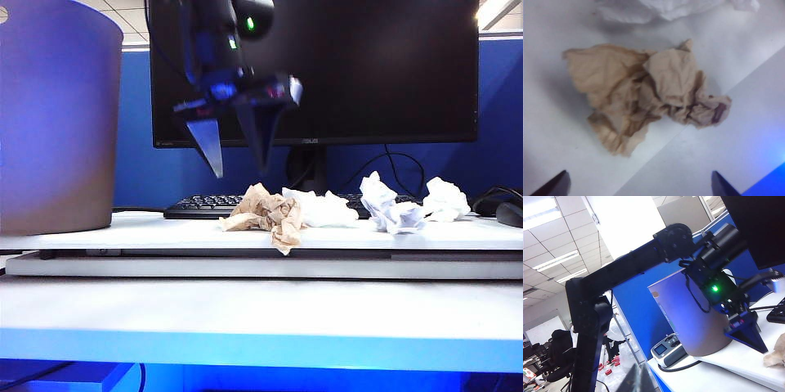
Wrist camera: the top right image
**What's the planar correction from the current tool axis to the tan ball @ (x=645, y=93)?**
Approximately 0.1 cm to the right and 1.8 cm up.

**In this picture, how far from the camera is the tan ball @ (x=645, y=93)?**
About 13.1 cm from the camera.

